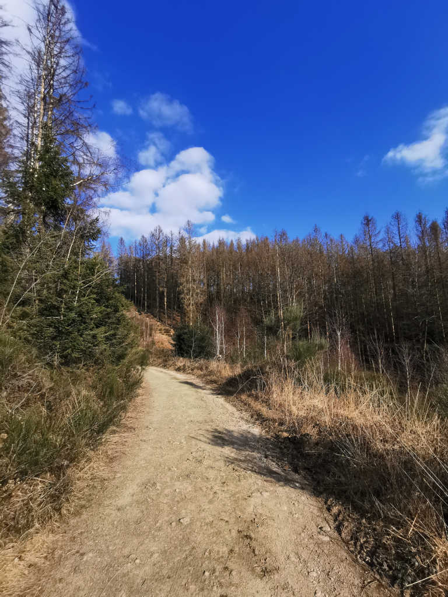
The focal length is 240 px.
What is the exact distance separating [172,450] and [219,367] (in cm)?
724

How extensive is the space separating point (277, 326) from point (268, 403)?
6703 millimetres

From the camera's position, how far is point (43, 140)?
798 centimetres

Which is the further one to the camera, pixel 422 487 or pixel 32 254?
pixel 32 254

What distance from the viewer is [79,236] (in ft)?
23.5

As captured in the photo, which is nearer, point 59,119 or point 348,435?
point 348,435

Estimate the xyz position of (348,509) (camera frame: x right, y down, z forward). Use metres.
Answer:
(1.33, 2.26, 2.61)

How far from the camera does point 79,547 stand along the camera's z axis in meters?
2.09

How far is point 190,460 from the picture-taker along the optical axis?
12.0 feet

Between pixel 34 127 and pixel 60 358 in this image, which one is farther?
pixel 34 127

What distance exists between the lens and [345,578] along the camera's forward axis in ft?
6.20

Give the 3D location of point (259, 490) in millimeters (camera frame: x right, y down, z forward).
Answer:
(440, 2352, 2994)

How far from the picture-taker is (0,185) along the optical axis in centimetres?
689

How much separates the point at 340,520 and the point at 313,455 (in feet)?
4.21

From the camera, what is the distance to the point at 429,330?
71.0 ft

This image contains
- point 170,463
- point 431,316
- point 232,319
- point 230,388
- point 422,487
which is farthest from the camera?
point 232,319

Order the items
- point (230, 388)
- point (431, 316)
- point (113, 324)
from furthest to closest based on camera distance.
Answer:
point (431, 316)
point (230, 388)
point (113, 324)

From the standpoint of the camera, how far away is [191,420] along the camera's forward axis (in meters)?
5.42

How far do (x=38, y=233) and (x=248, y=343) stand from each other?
18.9 metres

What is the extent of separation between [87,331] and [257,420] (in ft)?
14.1

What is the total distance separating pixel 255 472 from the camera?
11.1 feet

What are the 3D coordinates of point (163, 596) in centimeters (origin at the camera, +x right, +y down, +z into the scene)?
(-42, 207, 169)

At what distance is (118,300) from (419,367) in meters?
17.8
